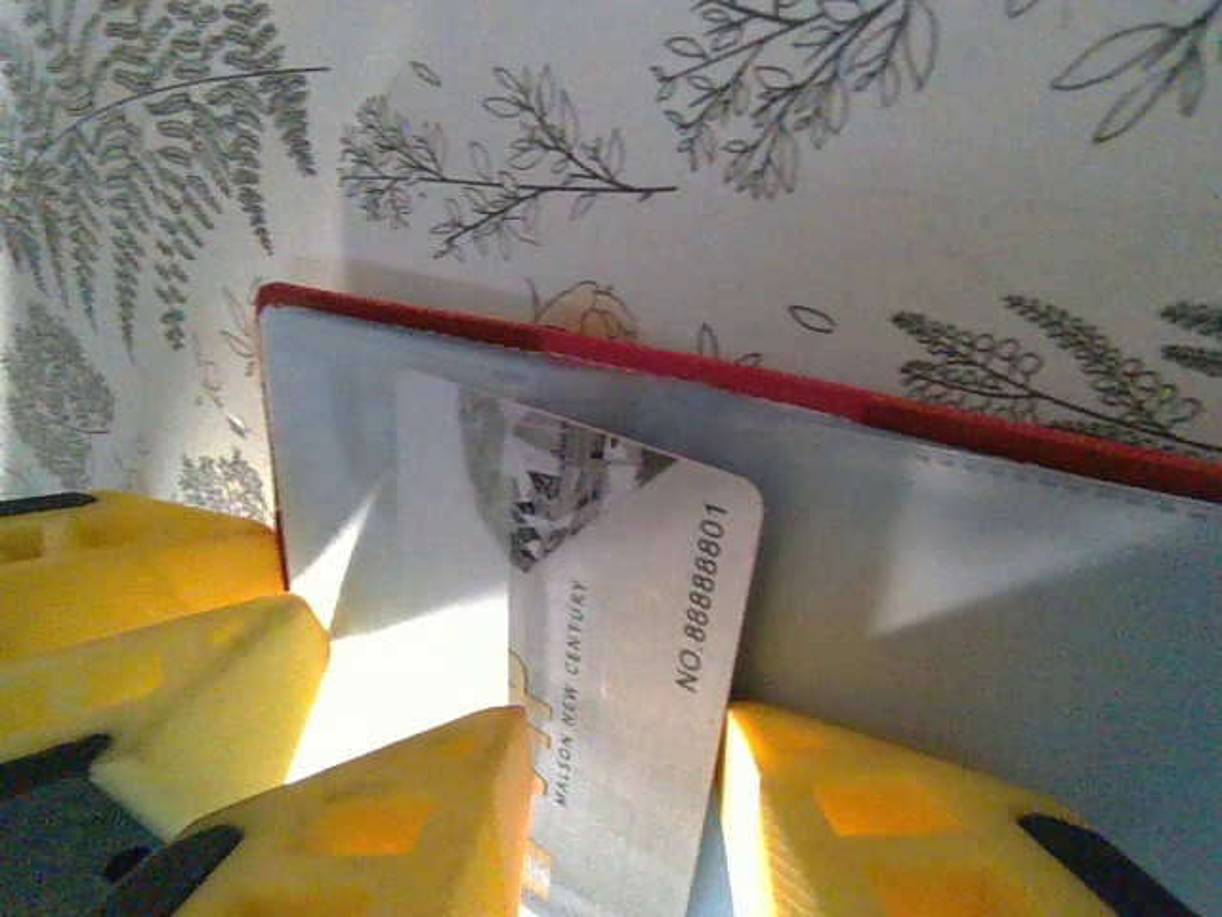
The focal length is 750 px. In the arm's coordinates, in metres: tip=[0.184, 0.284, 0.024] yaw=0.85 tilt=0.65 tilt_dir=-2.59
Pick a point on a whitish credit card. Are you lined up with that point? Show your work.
Whitish credit card: pixel (650, 612)
Spot straight below the gripper: (626, 742)
Gap right in the image ≈ 0.006 m
Gap up in the image ≈ 0.019 m
Image right, in the arm's axes = (cos(yaw), sin(yaw)) = (cos(0.85), sin(0.85)) = (0.660, 0.751)
Image up, in the arm's axes = (-sin(yaw), cos(yaw)) = (-0.751, 0.660)
Move = gap right * image right + gap up * image up = 0.006 * (0.660, 0.751) + 0.019 * (-0.751, 0.660) = (-0.010, 0.017) m
Target = tip + move = (0.184, 0.284) + (-0.010, 0.017) = (0.174, 0.301) m
Length of the move = sqrt((-0.010)^2 + 0.017^2) = 0.01972 m
Lined up (within 0.02 m)? 0.01972 < 0.02, so yes
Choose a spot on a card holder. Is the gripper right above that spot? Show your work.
Card holder: pixel (764, 392)
Spot straight below the gripper: (626, 742)
Gap right in the image ≈ 0.014 m
Gap up in the image ≈ 0.044 m
Image right, in the arm's axes = (cos(yaw), sin(yaw)) = (cos(0.85), sin(0.85)) = (0.660, 0.751)
Image up, in the arm's axes = (-sin(yaw), cos(yaw)) = (-0.751, 0.660)
Move = gap right * image right + gap up * image up = 0.014 * (0.660, 0.751) + 0.044 * (-0.751, 0.660) = (-0.024, 0.040) m
Target = tip + move = (0.184, 0.284) + (-0.024, 0.040) = (0.160, 0.324) m
Length of the move = sqrt((-0.024)^2 + 0.040^2) = 0.047 m
Lined up (within 0.02 m)? 0.047 >= 0.02, so no
